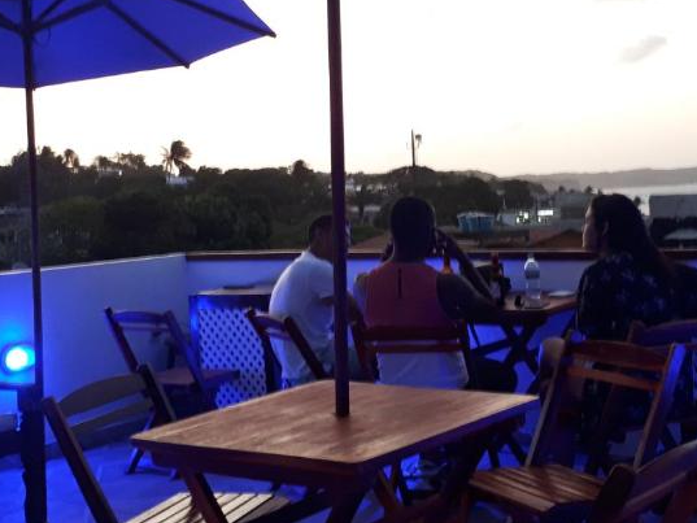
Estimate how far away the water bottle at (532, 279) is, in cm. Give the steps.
Edges: (531, 252), (532, 306)
Actual span ≈ 28.0 cm
Apparent span = √((532 - 531)² + (306 - 252)²) = 54 px
Focal length ≈ 980 px
Distance = focal length × actual span / apparent span = 980 × 28.0 / 54 = 508.1 cm
